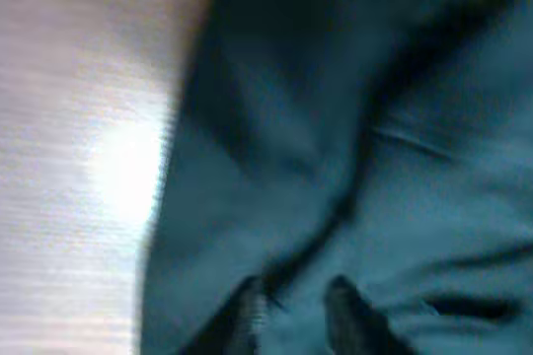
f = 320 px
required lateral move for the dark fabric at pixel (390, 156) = right
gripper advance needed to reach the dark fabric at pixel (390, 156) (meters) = 0.06
